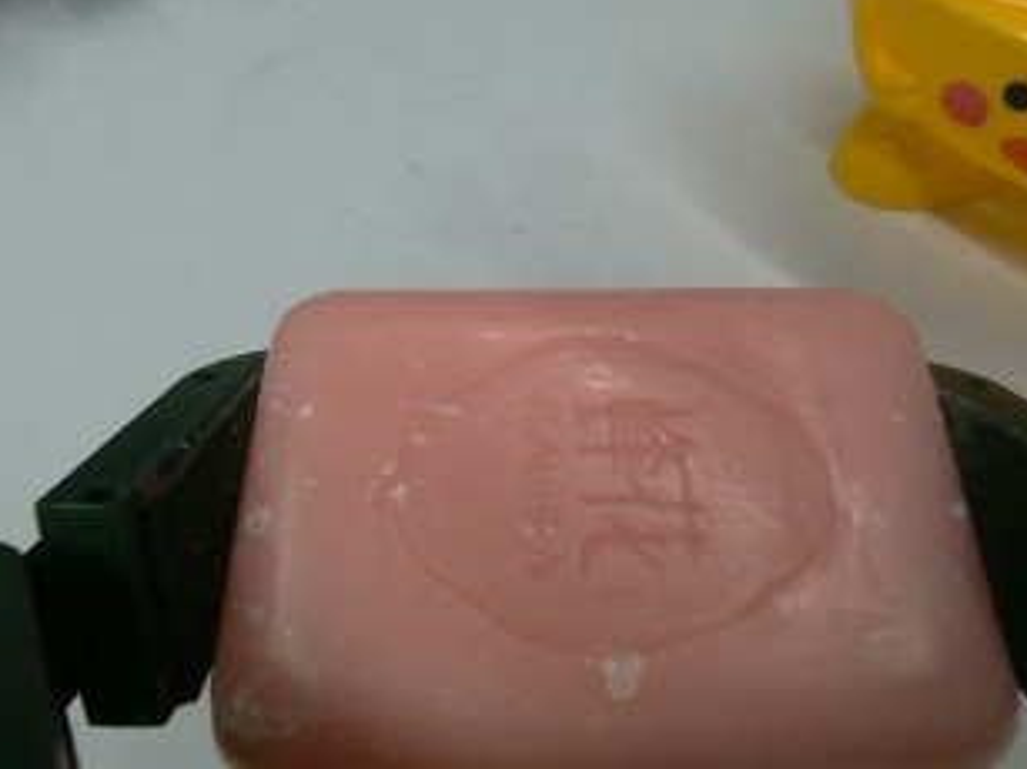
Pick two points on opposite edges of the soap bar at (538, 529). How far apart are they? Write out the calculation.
Actual size ≈ 7.2 cm
Endpoints: (239, 529), (968, 529)
Apparent size = 968 - 239 = 729 px
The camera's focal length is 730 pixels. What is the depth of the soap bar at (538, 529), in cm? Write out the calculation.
Distance from the camera = focal length * actual size / apparent size = 730 * 7.2 / 729 = 7.2 cm
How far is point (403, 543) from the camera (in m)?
0.069
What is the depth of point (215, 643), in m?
0.074
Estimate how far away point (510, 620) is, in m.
0.065
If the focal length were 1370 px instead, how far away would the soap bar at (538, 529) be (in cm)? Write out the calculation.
Distance from the camera = focal length * actual size / apparent size = 1370 * 7.2 / 729 = 13.5 cm
